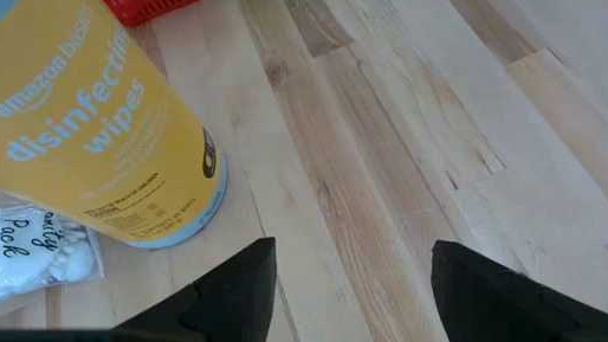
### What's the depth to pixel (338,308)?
24.6 cm.

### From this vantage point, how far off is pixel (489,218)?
25.1 cm.

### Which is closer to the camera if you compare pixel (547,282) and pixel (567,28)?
Pixel (547,282).

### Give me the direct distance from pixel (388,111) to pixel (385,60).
5.2 cm.

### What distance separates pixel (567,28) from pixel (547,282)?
20.7 cm.

